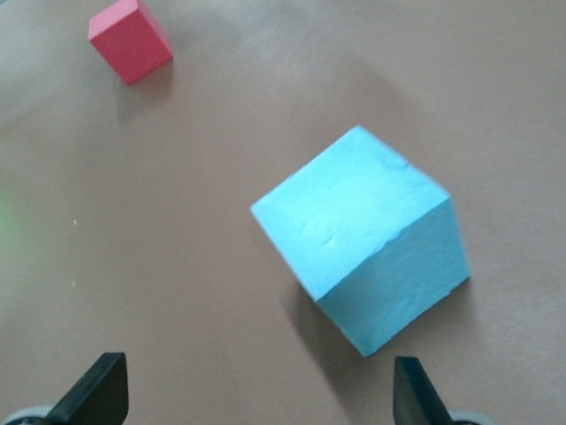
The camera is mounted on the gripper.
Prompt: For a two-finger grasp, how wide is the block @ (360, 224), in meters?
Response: It measures about 0.060 meters.

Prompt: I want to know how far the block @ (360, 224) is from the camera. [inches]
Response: Estimated at 6.6 inches.

